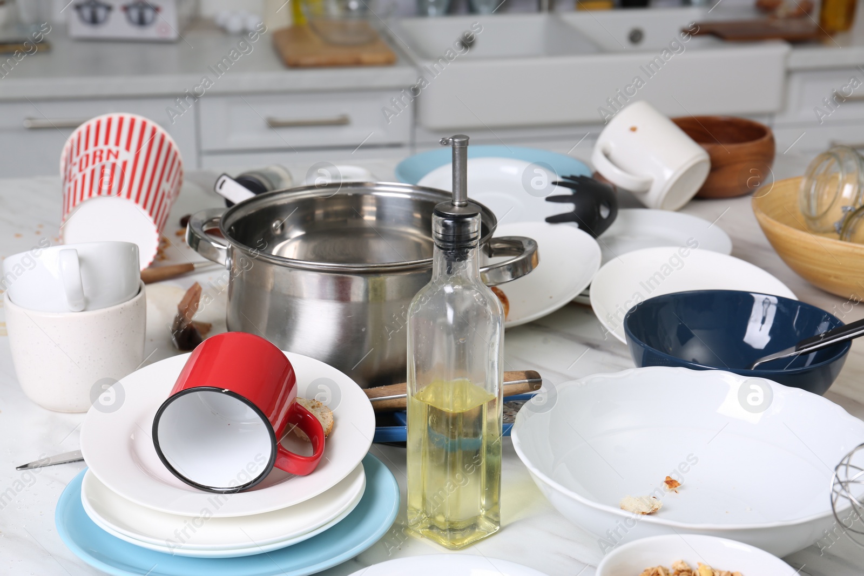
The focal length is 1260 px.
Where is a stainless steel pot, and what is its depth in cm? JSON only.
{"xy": [339, 268], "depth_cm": 95.7}
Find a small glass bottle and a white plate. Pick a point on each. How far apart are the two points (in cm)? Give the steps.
Small glass bottle: at (456, 384), depth ~ 86.1 cm
White plate: at (169, 495), depth ~ 85.5 cm
Difference in the image plane ~ 20.8 cm
Depth difference = 86.1 - 85.5 = 0.6 cm
Total distance = sqrt(difference in the image plane**2 + depth difference**2) = sqrt(20.8**2 + 0.6**2) = 20.8 cm
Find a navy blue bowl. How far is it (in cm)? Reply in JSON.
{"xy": [734, 335], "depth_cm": 109.5}
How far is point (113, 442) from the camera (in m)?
0.90
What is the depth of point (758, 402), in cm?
95.8
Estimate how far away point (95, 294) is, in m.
1.00
